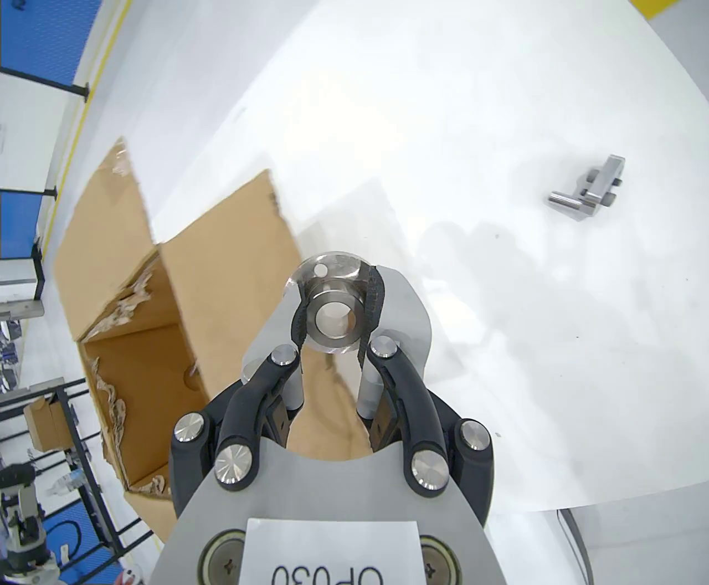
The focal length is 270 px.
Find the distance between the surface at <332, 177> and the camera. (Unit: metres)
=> 0.313 m.
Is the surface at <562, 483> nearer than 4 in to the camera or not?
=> No.
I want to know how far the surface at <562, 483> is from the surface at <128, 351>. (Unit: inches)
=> 23.1 in.
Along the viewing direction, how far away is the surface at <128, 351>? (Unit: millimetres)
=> 416 mm.
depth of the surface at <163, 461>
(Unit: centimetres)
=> 39.0 cm.
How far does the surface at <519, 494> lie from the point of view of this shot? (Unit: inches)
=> 9.2 in.
